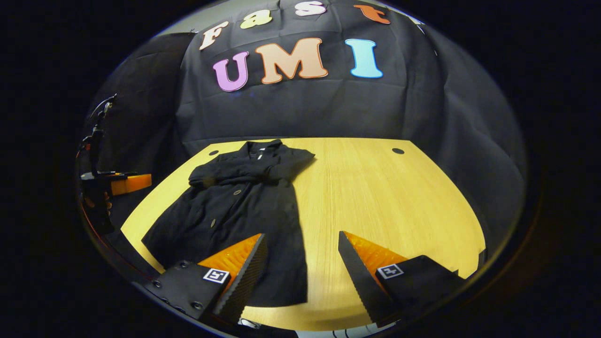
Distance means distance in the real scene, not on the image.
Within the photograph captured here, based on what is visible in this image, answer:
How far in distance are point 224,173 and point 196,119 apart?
0.89m

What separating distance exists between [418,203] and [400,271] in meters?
0.30

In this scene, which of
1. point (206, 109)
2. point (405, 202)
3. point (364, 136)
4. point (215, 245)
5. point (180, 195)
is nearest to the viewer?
point (215, 245)

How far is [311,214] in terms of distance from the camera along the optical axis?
294 mm

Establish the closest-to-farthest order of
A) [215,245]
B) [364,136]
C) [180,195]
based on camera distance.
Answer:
[215,245], [180,195], [364,136]

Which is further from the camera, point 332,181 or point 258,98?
point 258,98

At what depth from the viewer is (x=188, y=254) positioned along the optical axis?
0.21 metres

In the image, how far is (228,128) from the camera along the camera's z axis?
2.885ft

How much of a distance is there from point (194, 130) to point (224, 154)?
678 millimetres

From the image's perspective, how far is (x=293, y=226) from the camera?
0.27 meters

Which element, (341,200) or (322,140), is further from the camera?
(322,140)

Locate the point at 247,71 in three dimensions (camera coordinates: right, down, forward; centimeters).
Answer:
(-28.4, -72.1, 61.3)

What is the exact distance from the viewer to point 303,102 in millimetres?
687

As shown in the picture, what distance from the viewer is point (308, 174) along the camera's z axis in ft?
1.35

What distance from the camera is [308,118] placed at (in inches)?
28.89

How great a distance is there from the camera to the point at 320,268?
0.20 metres

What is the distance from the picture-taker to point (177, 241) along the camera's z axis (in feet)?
0.74

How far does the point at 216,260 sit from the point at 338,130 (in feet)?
2.60

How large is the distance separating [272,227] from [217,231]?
110 millimetres

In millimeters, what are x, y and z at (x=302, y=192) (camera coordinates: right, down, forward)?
(11, 22, 354)

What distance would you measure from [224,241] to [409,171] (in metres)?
0.52

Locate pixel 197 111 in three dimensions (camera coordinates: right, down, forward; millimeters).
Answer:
(-711, -590, 816)

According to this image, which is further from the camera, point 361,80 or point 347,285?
point 361,80
